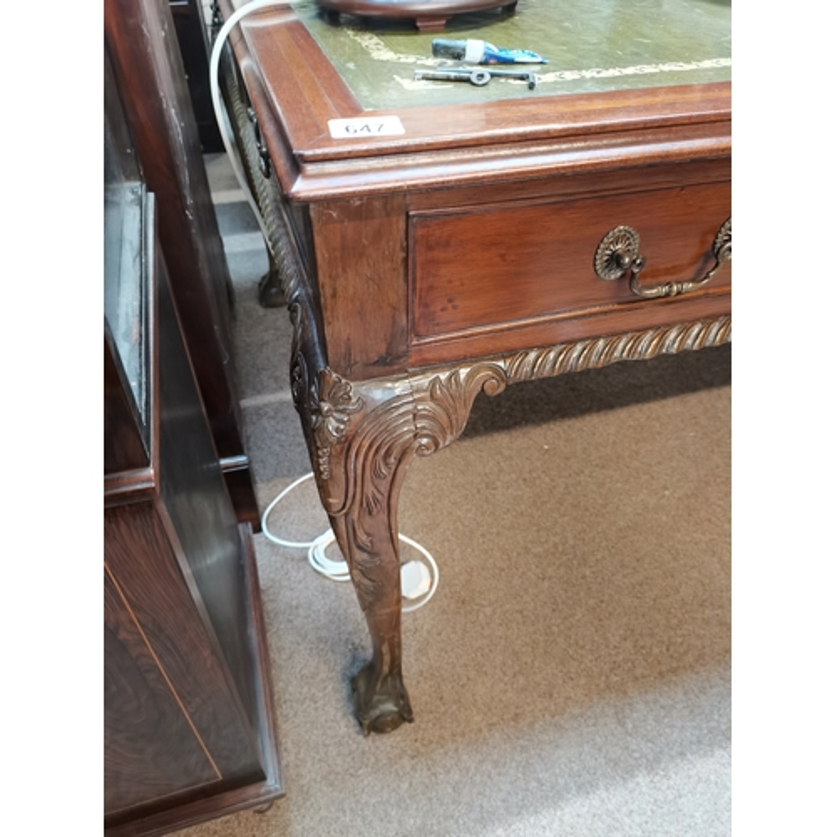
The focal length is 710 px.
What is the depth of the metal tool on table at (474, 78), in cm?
55.8
